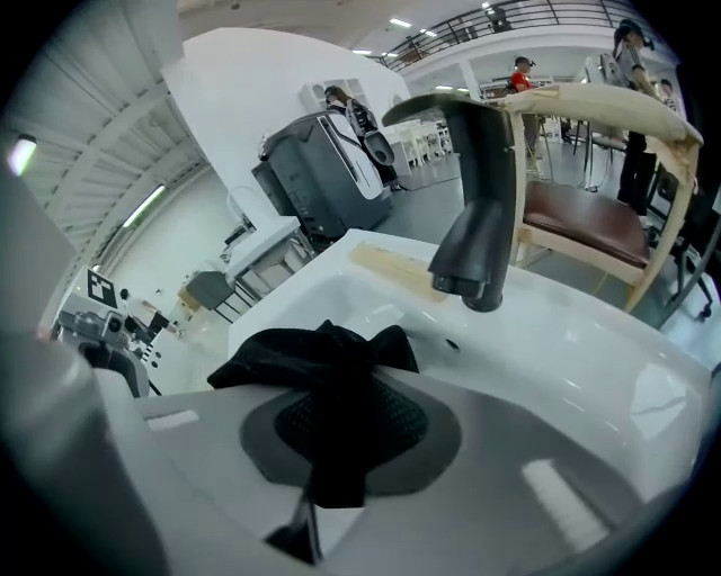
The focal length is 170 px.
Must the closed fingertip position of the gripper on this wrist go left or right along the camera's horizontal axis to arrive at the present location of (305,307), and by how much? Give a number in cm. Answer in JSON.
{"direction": "left", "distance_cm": 9.9}

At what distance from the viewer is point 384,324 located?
0.298 meters

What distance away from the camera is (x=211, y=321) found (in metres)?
2.512

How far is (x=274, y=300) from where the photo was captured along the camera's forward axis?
1.197 ft

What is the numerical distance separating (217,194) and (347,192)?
163.45 inches

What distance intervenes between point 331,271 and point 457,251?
0.997 feet

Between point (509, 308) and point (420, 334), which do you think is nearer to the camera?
point (509, 308)

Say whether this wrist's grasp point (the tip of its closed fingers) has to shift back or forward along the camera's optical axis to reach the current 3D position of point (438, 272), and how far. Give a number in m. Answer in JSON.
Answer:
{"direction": "back", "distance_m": 0.034}

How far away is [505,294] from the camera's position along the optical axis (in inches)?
6.32

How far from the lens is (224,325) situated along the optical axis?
7.259ft

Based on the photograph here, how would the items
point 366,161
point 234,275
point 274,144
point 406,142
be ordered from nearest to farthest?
point 234,275 < point 274,144 < point 366,161 < point 406,142

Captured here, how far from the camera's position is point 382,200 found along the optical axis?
4.887 feet

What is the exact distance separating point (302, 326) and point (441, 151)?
4676 mm

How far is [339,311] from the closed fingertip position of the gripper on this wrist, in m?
0.265

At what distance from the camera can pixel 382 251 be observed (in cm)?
30.9

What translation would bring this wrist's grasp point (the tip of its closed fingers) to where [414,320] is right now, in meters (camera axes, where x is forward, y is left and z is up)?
(0.117, -0.086, 0.002)

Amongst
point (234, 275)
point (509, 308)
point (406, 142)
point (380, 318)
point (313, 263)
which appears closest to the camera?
point (509, 308)

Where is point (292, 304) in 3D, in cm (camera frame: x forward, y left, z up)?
(33.8, 13.2, -4.4)

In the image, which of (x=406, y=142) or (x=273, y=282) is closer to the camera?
(x=273, y=282)

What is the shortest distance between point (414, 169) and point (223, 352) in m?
4.286

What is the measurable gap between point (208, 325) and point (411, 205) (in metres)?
3.662

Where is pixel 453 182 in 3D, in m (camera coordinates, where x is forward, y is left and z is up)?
(1.757, -1.191, 1.231)

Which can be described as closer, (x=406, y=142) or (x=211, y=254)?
(x=406, y=142)

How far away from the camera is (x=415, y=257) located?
0.851 feet

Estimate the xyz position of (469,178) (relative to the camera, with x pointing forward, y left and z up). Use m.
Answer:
(0.093, -0.077, 0.072)

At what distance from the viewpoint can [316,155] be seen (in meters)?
1.046

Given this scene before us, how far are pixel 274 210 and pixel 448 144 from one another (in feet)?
14.324
